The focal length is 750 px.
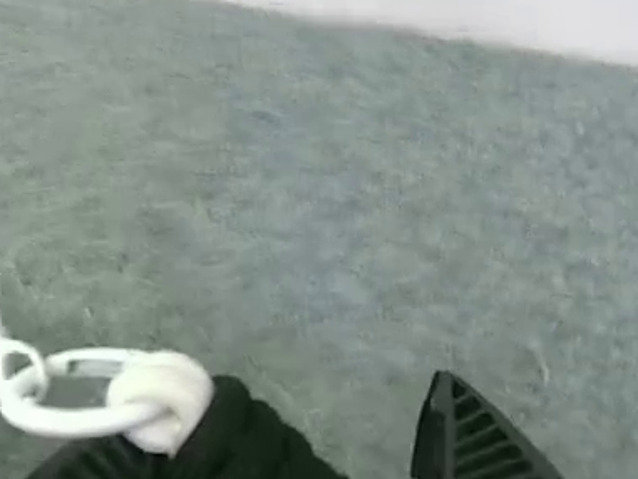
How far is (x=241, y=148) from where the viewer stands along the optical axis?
0.408 m

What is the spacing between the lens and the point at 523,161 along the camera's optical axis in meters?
0.441

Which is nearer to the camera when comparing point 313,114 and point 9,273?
point 9,273

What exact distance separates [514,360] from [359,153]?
0.142 meters

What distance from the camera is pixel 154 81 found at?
429 millimetres

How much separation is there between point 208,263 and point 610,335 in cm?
19.7

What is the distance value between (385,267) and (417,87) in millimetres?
142

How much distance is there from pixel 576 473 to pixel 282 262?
16.0cm

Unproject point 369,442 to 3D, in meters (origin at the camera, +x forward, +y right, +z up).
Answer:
(0.319, 0.021, -0.086)

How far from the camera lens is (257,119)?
42.4 centimetres

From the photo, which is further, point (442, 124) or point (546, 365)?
point (442, 124)

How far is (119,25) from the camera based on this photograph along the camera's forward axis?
0.451 metres

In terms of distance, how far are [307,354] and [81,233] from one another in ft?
0.411

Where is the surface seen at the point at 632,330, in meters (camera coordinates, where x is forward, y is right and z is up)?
(0.375, 0.152, -0.044)

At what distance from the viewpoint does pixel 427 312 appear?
363 mm

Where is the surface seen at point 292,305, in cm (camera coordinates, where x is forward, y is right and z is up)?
(35.4, -1.3, -3.1)

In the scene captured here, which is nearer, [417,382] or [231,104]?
[417,382]

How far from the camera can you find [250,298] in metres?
0.352

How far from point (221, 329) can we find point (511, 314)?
14.0cm

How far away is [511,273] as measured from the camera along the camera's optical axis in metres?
0.385

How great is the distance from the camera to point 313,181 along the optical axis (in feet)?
1.320
